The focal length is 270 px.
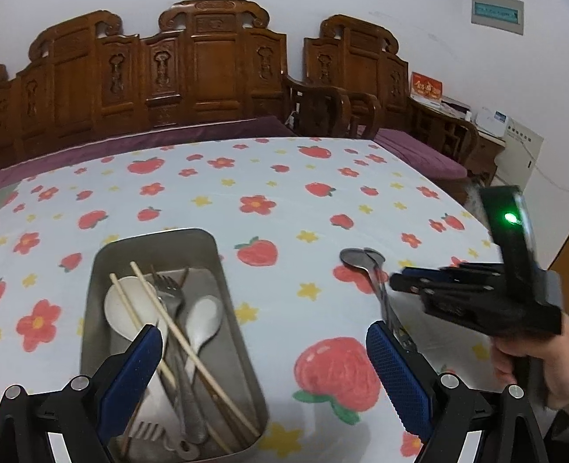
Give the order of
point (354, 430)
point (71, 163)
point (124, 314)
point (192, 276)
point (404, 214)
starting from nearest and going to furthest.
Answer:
point (354, 430)
point (124, 314)
point (192, 276)
point (404, 214)
point (71, 163)

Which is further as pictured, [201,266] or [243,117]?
[243,117]

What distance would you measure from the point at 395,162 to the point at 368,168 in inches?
5.15

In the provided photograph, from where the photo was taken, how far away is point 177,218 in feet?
1.174

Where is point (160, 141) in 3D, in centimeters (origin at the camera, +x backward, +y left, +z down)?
(-92.3, 47.1, -35.7)

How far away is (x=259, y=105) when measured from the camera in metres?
1.197

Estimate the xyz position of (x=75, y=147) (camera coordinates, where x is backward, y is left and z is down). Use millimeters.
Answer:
(-896, 917, -398)

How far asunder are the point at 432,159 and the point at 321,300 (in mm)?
1038

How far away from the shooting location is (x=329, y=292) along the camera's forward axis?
282 millimetres

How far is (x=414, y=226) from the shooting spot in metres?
0.409

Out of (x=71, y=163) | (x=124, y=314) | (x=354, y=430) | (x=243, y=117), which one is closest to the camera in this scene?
(x=354, y=430)

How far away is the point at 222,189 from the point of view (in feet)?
1.425

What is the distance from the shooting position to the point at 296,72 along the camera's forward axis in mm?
1242

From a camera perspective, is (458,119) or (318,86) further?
(458,119)

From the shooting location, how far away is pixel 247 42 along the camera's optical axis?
1.053m

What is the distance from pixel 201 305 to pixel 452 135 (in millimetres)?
1467

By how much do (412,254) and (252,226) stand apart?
227mm

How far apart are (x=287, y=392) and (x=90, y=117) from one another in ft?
4.369

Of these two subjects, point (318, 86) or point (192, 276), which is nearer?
point (192, 276)

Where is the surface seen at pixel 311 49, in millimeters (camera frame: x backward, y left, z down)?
(-1166, -156, -939)

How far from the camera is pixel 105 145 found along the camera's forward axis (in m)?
0.901

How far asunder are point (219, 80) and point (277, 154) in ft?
2.600

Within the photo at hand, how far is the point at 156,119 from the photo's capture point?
1054 millimetres
